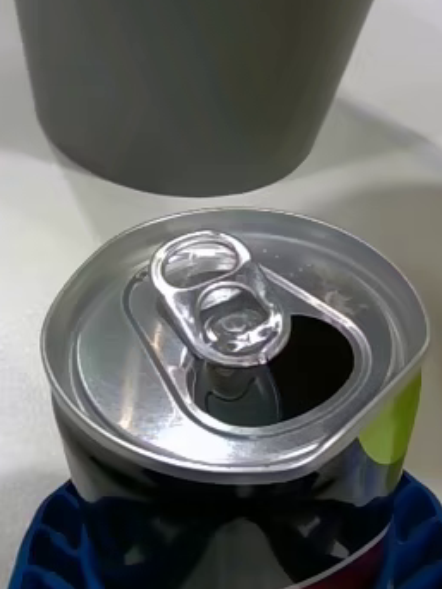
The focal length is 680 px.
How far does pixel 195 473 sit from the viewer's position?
0.10m

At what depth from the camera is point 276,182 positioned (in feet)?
1.13

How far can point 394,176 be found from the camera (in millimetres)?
360

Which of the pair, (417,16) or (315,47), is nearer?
(315,47)

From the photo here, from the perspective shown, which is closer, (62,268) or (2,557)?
(2,557)

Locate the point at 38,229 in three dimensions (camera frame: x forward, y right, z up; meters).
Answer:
(0.298, -0.080, 0.029)

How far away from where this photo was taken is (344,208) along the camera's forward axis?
337 millimetres

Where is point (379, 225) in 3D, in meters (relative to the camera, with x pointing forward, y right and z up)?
(0.331, 0.078, 0.034)

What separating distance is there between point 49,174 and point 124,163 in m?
0.04

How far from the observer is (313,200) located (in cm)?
33.8

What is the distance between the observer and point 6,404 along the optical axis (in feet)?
0.78

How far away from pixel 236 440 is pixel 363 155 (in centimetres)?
29.7

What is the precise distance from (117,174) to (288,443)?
24.2 cm

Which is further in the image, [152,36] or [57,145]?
[57,145]

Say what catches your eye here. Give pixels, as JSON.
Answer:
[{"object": "can", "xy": [245, 435]}]

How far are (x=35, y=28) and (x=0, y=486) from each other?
0.19m

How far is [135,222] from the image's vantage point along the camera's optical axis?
309 mm

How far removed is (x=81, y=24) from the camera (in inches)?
10.43
